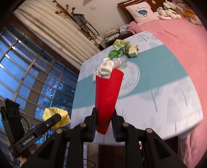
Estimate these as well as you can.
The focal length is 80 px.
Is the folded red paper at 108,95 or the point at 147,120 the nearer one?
It looks like the folded red paper at 108,95 is nearer.
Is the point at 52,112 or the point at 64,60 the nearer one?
It looks like the point at 52,112 is nearer.
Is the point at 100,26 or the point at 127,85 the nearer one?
It looks like the point at 127,85 is nearer.
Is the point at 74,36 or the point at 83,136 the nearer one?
It looks like the point at 83,136 is nearer.
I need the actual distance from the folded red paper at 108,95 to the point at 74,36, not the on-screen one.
approx 37.0 inches
